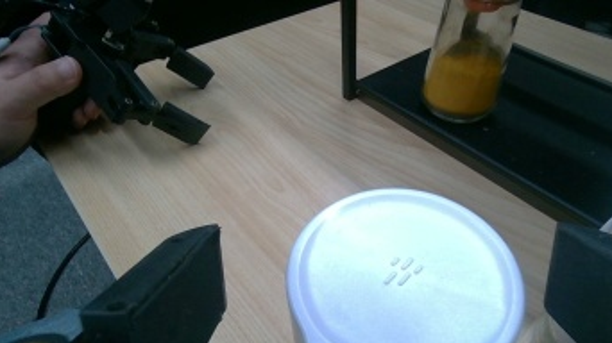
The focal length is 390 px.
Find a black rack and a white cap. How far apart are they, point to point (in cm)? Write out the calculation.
Black rack: pixel (580, 143), depth ≈ 32.1 cm
White cap: pixel (407, 286), depth ≈ 9.5 cm
Difference across the image ≈ 19.6 cm
Depth difference = 32.1 − 9.5 = 22.6 cm
Total distance = √(difference across the image² + depth difference²) = √(19.6² + 22.6²) = 29.9 cm
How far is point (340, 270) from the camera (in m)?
0.097
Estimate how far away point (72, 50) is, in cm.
28.4
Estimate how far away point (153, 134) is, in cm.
34.5
